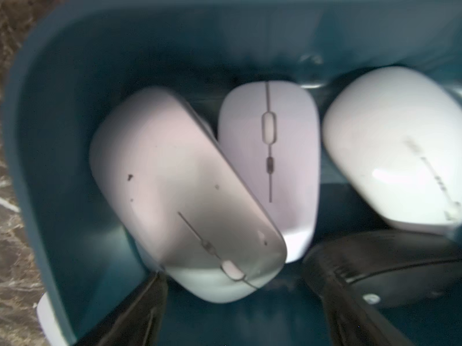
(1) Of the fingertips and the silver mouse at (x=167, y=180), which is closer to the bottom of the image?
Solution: the fingertips
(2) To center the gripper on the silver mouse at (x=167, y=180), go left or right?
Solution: left
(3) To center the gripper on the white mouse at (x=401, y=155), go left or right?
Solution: right
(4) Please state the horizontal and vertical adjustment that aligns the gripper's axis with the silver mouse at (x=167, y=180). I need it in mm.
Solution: 32 mm left; 49 mm up
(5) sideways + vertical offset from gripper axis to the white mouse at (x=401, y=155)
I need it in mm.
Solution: 77 mm right; 52 mm up
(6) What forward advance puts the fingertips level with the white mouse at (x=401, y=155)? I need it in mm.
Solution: 26 mm
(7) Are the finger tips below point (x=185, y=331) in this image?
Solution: no
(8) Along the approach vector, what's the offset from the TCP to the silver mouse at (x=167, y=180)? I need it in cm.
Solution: 0.9 cm
